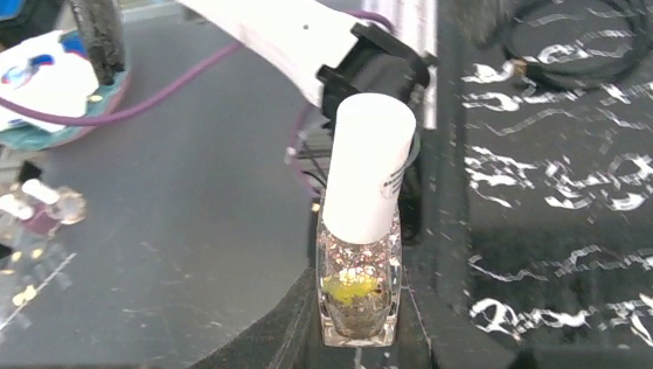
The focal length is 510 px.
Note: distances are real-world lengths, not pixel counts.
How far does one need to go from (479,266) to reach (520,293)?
41mm

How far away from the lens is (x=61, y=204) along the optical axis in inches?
23.61

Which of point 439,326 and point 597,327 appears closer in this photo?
point 439,326

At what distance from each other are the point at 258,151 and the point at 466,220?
0.244m

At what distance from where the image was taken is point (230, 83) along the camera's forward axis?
2.108ft

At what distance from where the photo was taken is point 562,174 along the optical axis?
1.451 ft

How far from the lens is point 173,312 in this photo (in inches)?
20.11

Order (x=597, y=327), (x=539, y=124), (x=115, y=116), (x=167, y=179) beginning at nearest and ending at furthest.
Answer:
(x=597, y=327) < (x=539, y=124) < (x=167, y=179) < (x=115, y=116)

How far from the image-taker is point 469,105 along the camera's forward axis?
51.2 centimetres

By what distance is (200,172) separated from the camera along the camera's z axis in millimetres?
589

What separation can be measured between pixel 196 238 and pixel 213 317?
0.091 metres

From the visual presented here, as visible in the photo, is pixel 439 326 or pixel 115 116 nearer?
pixel 439 326

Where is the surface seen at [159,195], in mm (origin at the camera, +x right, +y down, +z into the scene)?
(-189, 13, 593)

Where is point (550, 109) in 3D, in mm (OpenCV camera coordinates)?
(217, -73, 478)

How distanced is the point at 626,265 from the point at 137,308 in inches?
18.21

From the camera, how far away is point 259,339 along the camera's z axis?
9.0 centimetres

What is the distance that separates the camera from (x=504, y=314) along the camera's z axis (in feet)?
1.321

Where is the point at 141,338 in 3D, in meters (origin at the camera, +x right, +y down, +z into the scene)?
(-0.182, 0.153, 0.510)

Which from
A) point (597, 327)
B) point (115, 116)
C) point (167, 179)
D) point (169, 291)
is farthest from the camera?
point (115, 116)

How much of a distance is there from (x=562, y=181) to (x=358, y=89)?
8.12 inches

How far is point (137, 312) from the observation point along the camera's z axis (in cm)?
52.6

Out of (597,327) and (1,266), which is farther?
(1,266)

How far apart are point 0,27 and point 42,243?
1846 mm
